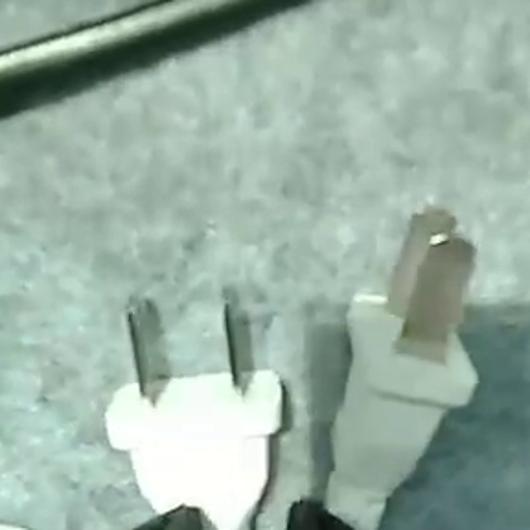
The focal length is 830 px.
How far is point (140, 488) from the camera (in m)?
0.126
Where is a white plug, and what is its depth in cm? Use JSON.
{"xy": [201, 438], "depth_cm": 12.3}
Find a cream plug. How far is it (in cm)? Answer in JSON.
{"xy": [402, 374], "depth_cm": 11.4}
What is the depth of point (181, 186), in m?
0.115
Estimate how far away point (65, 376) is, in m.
0.125
